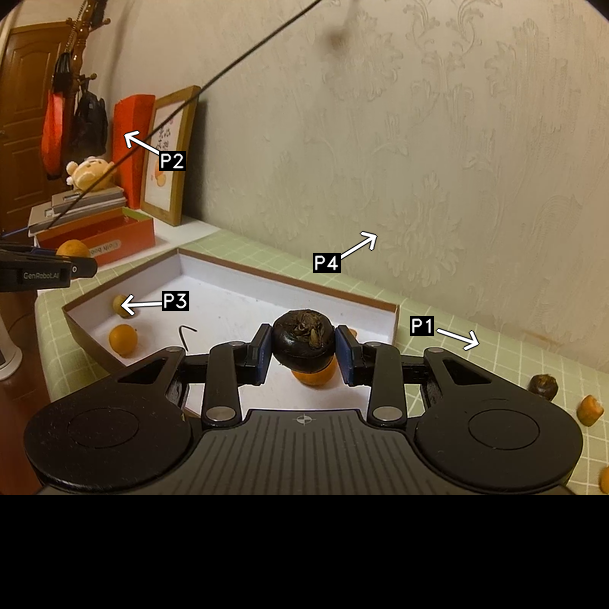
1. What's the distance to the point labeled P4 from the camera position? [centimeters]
44.2
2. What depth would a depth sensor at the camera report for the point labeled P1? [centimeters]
31.1
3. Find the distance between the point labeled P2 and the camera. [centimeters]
70.1
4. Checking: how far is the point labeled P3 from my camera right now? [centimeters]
29.7
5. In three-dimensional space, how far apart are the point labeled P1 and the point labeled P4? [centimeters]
22.5
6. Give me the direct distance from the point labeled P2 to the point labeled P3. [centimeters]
69.3
